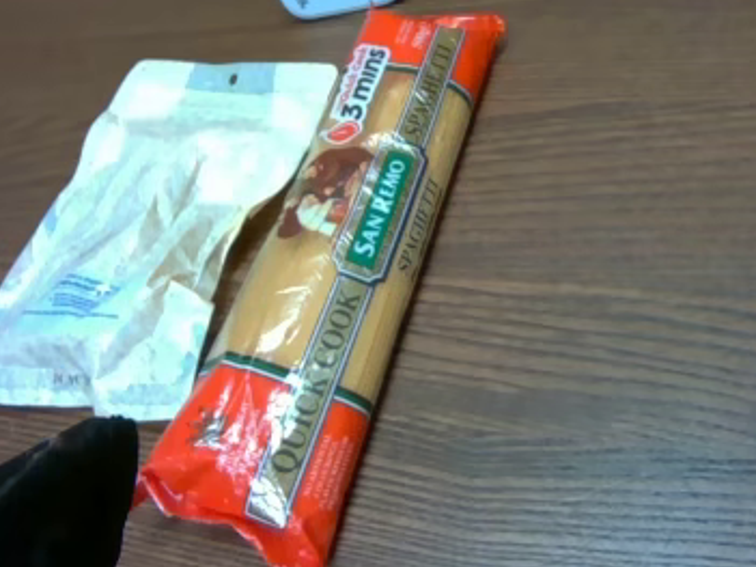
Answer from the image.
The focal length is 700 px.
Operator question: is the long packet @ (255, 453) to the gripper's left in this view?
Yes.
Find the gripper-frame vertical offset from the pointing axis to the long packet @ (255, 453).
12.5 cm down.
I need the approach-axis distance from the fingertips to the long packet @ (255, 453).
12.8 cm.
